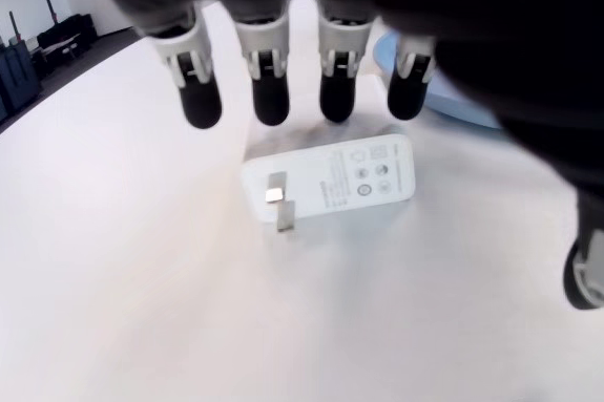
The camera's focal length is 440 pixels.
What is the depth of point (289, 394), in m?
0.124
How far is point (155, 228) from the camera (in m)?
0.195
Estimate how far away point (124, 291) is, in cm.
16.8
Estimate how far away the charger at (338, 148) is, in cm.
16.4
